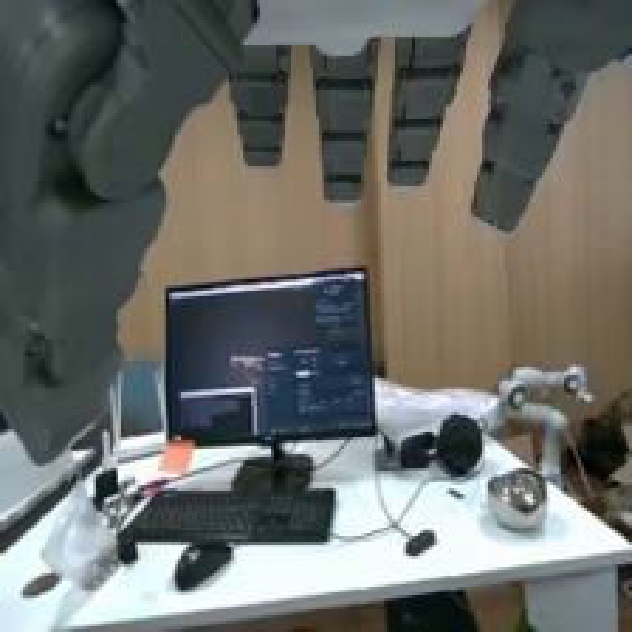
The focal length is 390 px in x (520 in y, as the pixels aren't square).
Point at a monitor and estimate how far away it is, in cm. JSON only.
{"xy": [277, 359], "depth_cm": 101.1}
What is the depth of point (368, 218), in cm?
273.6
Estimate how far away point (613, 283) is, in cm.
286.7
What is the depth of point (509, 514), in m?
0.737
